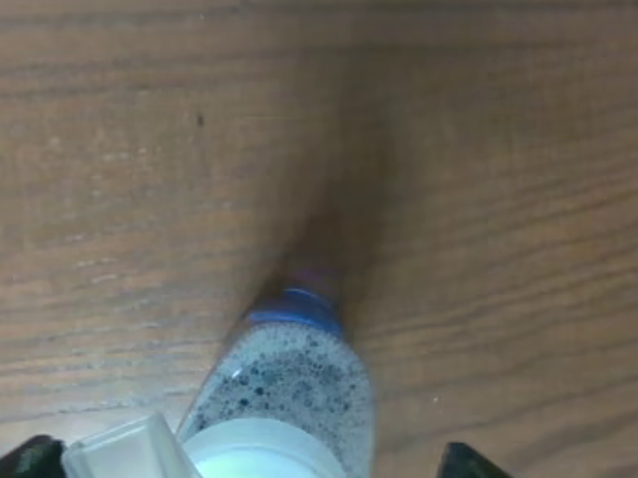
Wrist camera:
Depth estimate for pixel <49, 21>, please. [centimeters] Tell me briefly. The estimated depth of pixel <49, 21> from the camera is 23.0 cm.
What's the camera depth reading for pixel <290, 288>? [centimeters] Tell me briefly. The range from the camera to pixel <290, 288> is 23.4 cm.
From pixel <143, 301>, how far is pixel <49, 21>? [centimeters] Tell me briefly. The real-world distance between pixel <143, 301> and pixel <49, 21> is approximately 11.7 cm.
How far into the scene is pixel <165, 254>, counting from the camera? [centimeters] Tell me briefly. Seen from the camera, pixel <165, 254> lies at a depth of 23.2 cm.
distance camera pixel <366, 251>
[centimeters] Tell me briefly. Seen from the camera, pixel <366, 251> lies at a depth of 23.5 cm.
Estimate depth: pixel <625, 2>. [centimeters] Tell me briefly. Seen from the camera, pixel <625, 2> lies at a depth of 24.0 cm.
